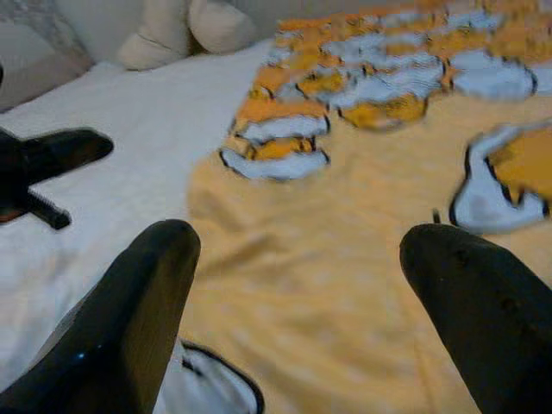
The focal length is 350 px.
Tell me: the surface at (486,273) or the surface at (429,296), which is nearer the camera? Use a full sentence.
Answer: Weighing the surface at (486,273) against the surface at (429,296) for camera distance, the nearer is the surface at (486,273).
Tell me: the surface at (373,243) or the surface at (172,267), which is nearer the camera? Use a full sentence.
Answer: Weighing the surface at (373,243) against the surface at (172,267) for camera distance, the nearer is the surface at (172,267).
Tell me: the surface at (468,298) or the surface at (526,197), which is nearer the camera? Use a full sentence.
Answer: Weighing the surface at (468,298) against the surface at (526,197) for camera distance, the nearer is the surface at (468,298).
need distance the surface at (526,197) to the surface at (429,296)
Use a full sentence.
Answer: Going straight from the surface at (526,197) to the surface at (429,296) covers 28.0 centimeters.
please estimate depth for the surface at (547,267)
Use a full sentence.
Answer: From the viewpoint of this photo, the surface at (547,267) is 24.7 centimeters away.
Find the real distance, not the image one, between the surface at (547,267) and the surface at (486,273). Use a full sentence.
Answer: Going straight from the surface at (547,267) to the surface at (486,273) covers 23.4 centimeters.
